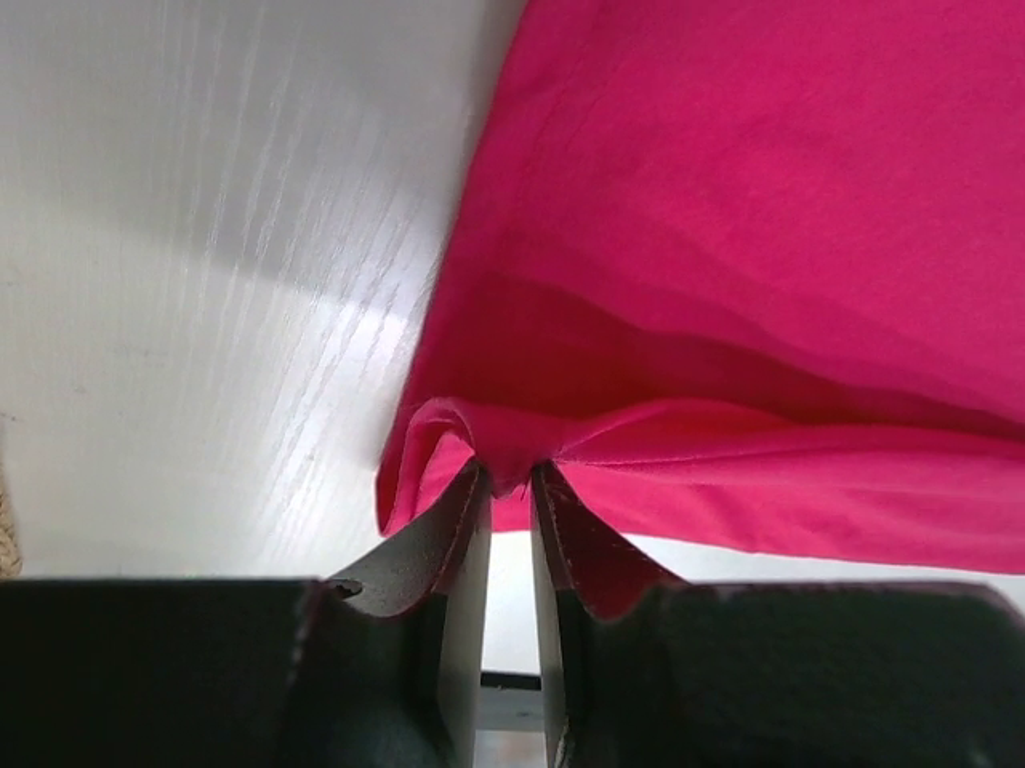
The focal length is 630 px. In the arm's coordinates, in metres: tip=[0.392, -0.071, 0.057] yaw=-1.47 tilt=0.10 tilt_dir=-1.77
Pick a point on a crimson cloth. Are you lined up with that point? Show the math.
Crimson cloth: at (731, 292)
Spot straight below the gripper: (497, 354)
Error right in the image ≈ 0.061 m
Error up in the image ≈ 0.017 m
Image right, in the arm's axes = (cos(yaw), sin(yaw)) = (cos(-1.47), sin(-1.47)) = (0.101, -0.995)
Image up, in the arm's axes = (-sin(yaw), cos(yaw)) = (0.995, 0.101)
Move = error right * image right + error up * image up = 0.061 * (0.101, -0.995) + 0.017 * (0.995, 0.101) = (0.023, -0.059) m
New position = tip + move = (0.392, -0.071) + (0.023, -0.059) = (0.415, -0.130) m
Length of the move = sqrt(0.023^2 + (-0.059)^2) = 0.063 m
Lined up (within 0.02 m)? 0.063 >= 0.02, so no
